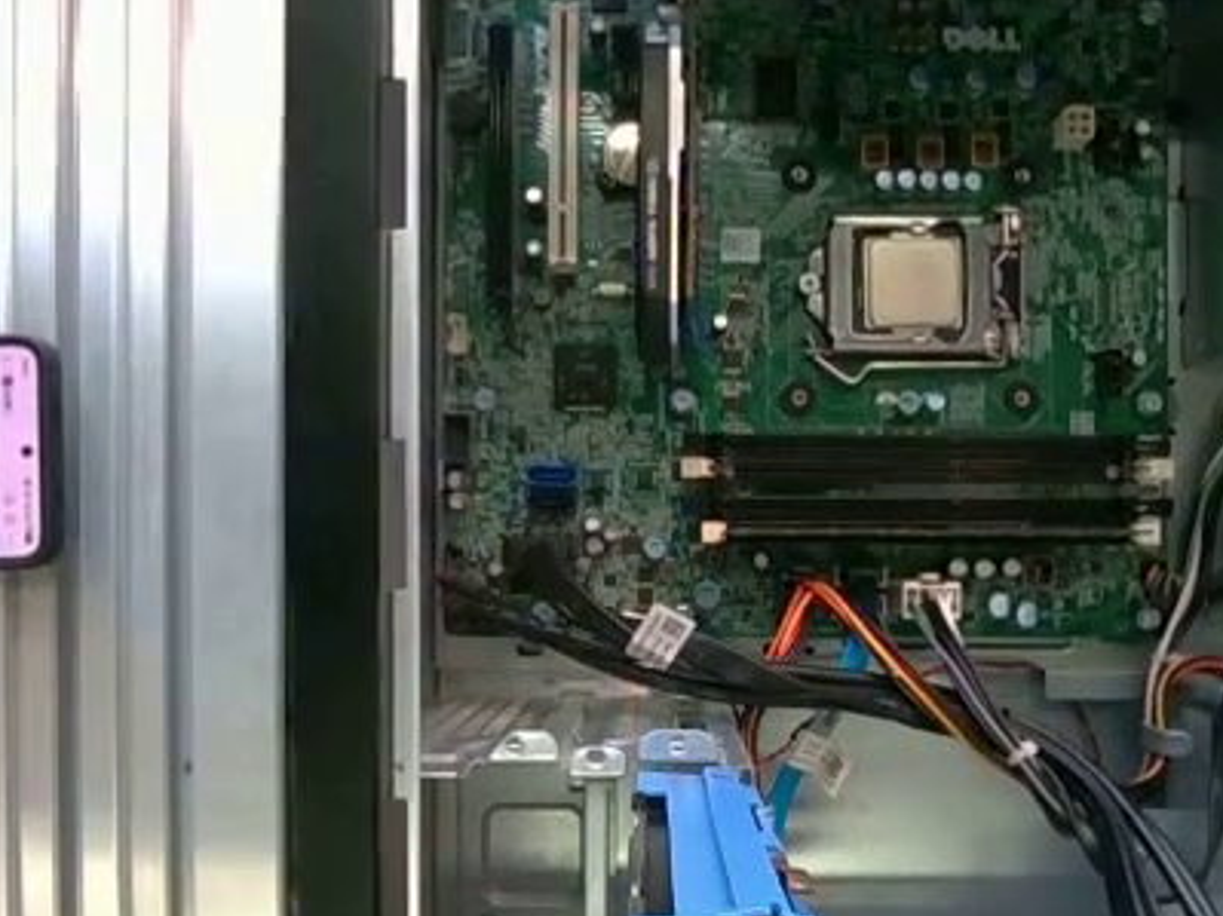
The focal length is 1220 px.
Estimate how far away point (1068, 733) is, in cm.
41.7
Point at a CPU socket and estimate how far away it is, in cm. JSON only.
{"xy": [908, 280], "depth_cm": 40.1}
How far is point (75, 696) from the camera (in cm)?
42.6
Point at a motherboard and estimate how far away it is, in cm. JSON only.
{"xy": [807, 203], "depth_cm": 40.5}
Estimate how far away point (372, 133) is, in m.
0.250
